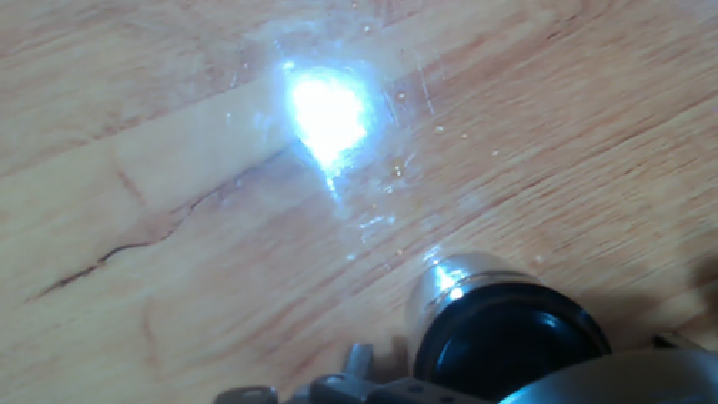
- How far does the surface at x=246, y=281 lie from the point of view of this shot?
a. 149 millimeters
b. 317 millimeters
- b
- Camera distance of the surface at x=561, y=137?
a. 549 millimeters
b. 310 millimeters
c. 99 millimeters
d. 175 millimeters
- b
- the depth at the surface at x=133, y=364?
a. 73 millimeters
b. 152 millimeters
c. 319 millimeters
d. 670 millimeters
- c
